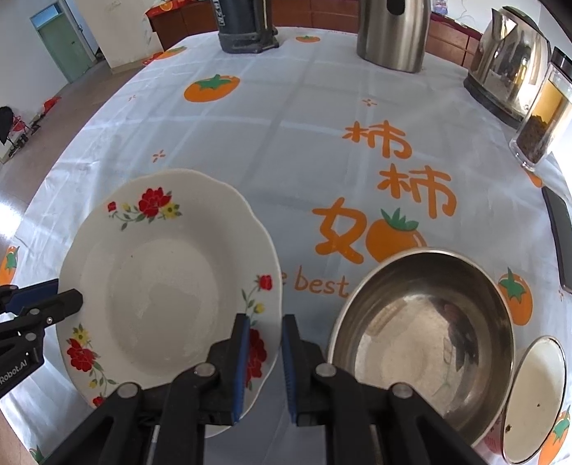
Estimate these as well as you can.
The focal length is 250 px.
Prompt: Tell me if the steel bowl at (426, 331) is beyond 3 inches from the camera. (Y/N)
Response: Y

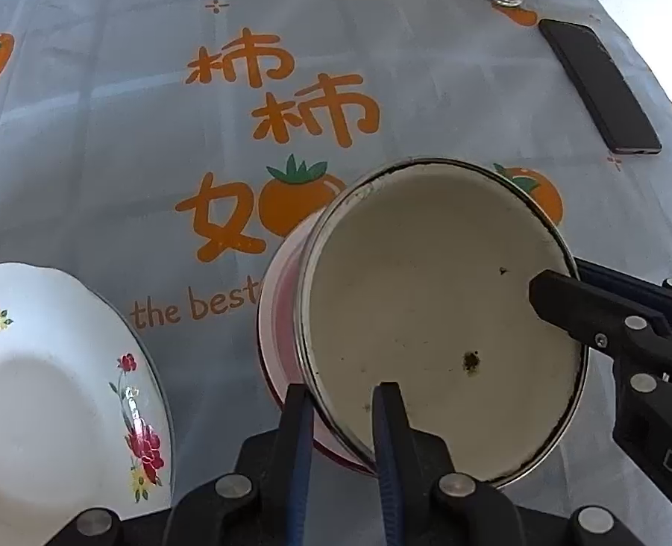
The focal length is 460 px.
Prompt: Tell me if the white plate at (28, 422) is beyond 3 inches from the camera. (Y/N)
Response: Y

